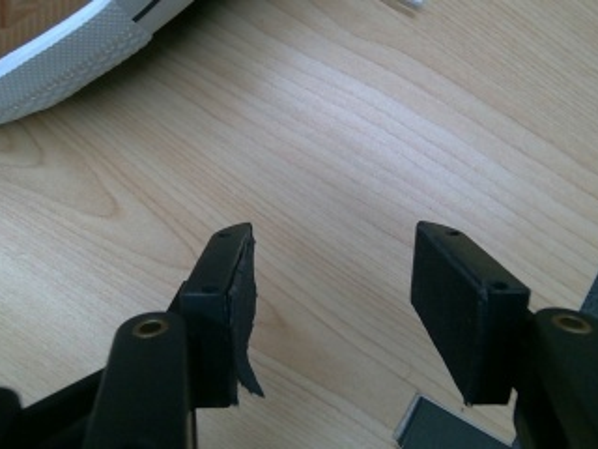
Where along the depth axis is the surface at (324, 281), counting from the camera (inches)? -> 6.4
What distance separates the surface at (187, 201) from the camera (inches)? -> 6.5
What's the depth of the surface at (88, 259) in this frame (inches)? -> 6.2
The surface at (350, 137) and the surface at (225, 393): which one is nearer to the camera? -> surface at (225, 393)
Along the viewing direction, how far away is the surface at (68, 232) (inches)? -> 6.3
